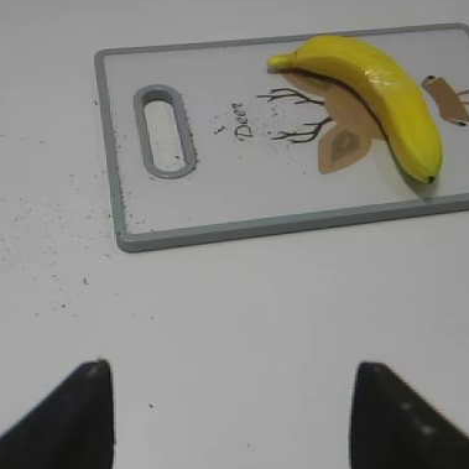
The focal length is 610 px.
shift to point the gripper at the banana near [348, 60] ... 0.098 metres right; 0.041 metres up
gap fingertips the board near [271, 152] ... 0.363 metres
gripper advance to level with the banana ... 0.412 metres
